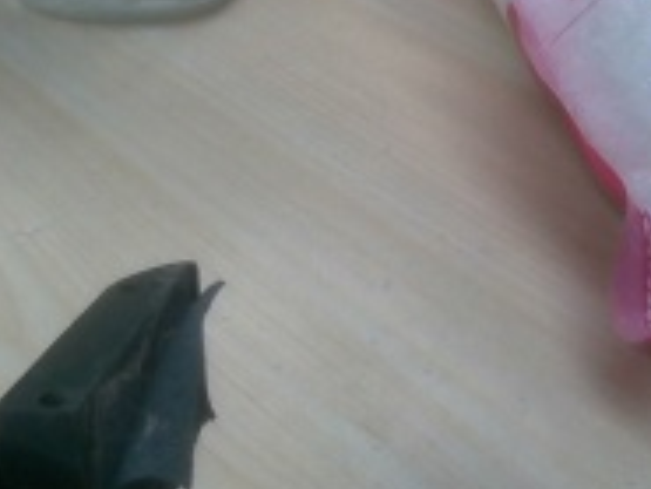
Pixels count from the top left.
How far away does pixel (29, 272) sit from the point where this was shot? Tell me briefly.
Answer:
Somewhere near 17.7 cm.
For this image, determine the depth of pixel (522, 325). Tell me briefly.
Answer:
Somewhere near 15.4 cm.
Say how far pixel (522, 325) is from pixel (36, 43). Tell me briefly.
Answer:
About 15.7 cm apart.
Give the depth of pixel (146, 202) relative to the camera. Tell me briefly.
Answer:
18.5 cm from the camera.
